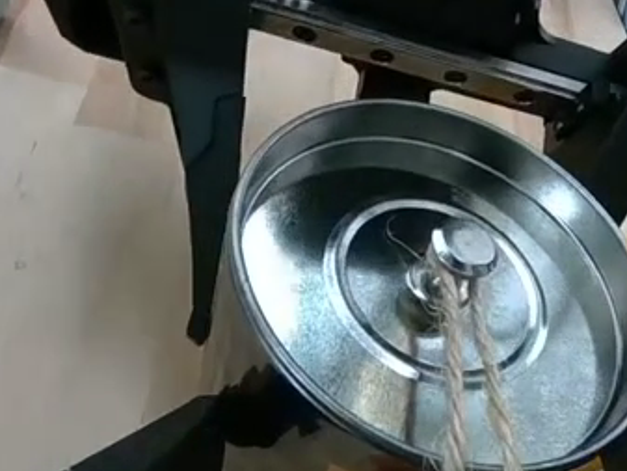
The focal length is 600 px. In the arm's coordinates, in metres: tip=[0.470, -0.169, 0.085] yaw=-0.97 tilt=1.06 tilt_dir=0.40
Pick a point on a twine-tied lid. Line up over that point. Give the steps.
Twine-tied lid: pixel (432, 295)
Spot straight below the gripper: (418, 422)
Offset right in the image ≈ -0.003 m
Offset up in the image ≈ 0.017 m
Image right, in the arm's axes = (cos(yaw), sin(yaw)) = (cos(-0.97), sin(-0.97)) = (0.565, -0.825)
Image up, in the arm's axes = (-sin(yaw), cos(yaw)) = (0.825, 0.565)
Move = offset right × image right + offset up × image up = -0.003 × (0.565, -0.825) + 0.017 × (0.825, 0.565) = (0.012, 0.012) m
Target = tip + move = (0.470, -0.169) + (0.012, 0.012) = (0.482, -0.157) m
Distance to move = √(0.012² + 0.012²) = 0.017 m
Lined up before the move (within 0.02 m)? 0.017 < 0.02, so yes
